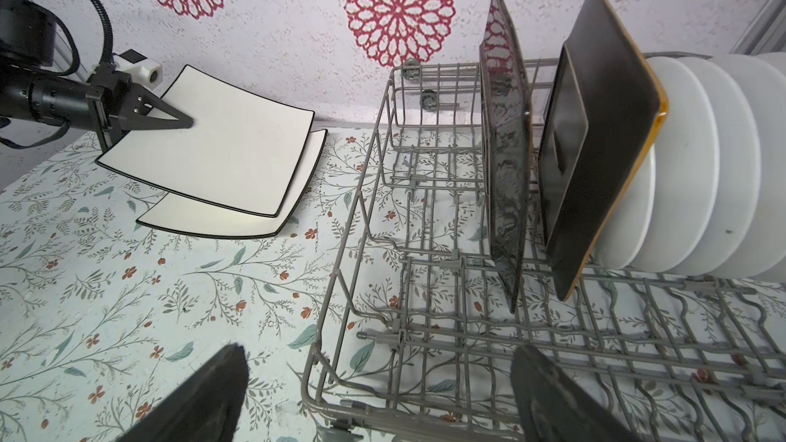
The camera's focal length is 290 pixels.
**Question:** From the viewpoint of the camera, is the inner black plate at (506, 90) to the right or left of the grey dish rack at (679, 350)?
**Answer:** left

**Question:** which way from the jaws is the cream rectangular plate at (226, 162) in the image, right or left?
**Answer:** left

**Question:** In which vertical direction within the image would the gripper move away from the inner black plate at (506, 90)?
**Answer:** down

**Question:** quick depth q: does the cream rectangular plate at (226, 162) need to go farther from the cam or closer to the cam to get to the grey dish rack at (679, 350)?
**Answer:** closer

**Question:** After a forward step of 6 centimetres, would the gripper's fingertips sit short of the inner black plate at (506, 90)?
**Answer:** yes

**Question:** If the robot picked up the cream rectangular plate at (226, 162) and carried it over to the grey dish rack at (679, 350), would it move up or down in the image?
**Answer:** down

